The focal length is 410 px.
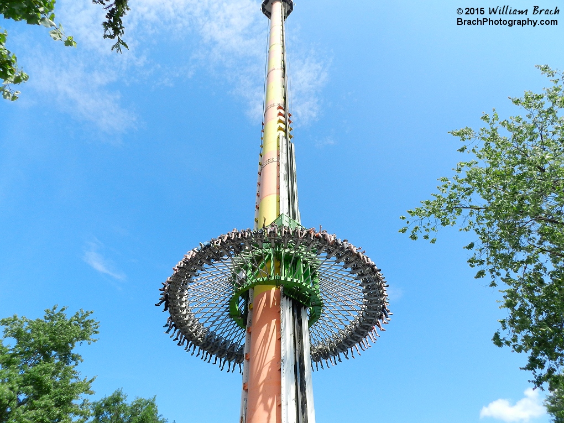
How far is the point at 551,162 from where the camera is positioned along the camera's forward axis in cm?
1678

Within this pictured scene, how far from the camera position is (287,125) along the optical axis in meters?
31.7

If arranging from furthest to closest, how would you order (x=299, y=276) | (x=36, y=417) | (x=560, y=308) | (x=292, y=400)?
(x=36, y=417) > (x=299, y=276) > (x=292, y=400) > (x=560, y=308)

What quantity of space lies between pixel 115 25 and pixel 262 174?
20579 millimetres

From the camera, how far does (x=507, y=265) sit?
17812 millimetres

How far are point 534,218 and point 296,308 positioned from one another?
1214 cm

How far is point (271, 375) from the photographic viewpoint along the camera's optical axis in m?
19.2

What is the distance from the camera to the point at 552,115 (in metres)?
18.3

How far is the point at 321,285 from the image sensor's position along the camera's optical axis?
76.9 feet

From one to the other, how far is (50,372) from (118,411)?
12394mm

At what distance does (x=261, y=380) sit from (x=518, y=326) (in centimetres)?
1131

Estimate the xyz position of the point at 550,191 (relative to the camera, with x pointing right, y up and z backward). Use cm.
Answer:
(1083, 80, -1652)

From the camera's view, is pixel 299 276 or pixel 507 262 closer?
pixel 507 262

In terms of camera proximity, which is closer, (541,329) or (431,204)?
(541,329)

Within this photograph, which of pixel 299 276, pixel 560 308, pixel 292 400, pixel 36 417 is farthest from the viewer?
pixel 36 417

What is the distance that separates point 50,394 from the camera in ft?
92.0

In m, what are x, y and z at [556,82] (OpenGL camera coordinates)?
(12.43, 5.86, -18.53)

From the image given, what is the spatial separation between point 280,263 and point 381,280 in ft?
18.5

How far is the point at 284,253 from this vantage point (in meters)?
22.1

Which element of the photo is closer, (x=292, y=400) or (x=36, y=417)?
(x=292, y=400)

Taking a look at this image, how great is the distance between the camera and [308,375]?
19.7 meters

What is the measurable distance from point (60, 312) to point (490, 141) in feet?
112

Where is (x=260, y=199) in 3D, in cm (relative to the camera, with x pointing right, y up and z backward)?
(-141, 81, -2719)
